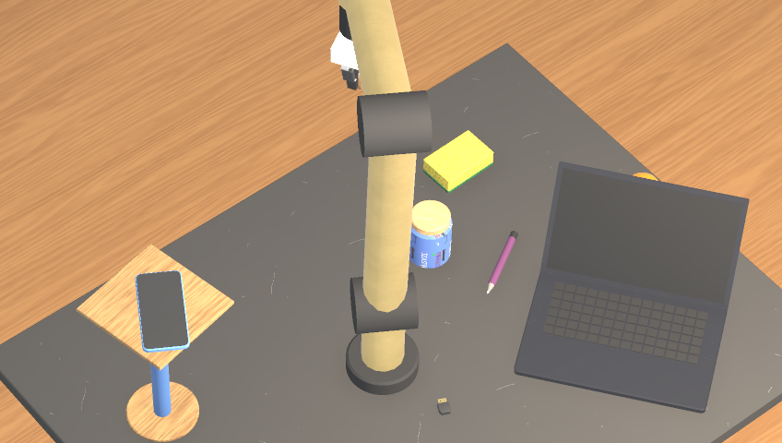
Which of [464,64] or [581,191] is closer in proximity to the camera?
[581,191]

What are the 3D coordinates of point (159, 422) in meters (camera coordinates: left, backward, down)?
(0.379, -4.802, 0.328)

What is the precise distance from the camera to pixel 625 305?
195.58 inches

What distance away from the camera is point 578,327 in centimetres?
493.8

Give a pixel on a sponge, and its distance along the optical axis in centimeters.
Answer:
[457,161], 513.5 centimeters

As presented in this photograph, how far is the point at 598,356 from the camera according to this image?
4.90m

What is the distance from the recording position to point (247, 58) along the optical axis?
6.41 metres

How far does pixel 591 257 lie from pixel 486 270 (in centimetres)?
18.3

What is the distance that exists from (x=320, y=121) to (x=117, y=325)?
1793 mm

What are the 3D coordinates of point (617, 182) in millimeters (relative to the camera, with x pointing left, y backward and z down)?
(-381, -4936, -66)

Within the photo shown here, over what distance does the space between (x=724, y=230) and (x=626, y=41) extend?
5.241ft

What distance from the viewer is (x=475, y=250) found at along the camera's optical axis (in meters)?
5.05

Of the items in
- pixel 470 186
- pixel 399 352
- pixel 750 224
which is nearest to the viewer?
pixel 399 352

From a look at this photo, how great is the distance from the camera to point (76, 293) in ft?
19.67

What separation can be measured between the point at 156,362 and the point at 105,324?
10.9cm

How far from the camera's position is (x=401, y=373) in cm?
484.2

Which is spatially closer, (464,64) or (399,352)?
(399,352)

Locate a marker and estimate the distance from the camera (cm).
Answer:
(502, 260), 502.4 cm

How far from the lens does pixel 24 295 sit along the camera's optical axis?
19.648 ft
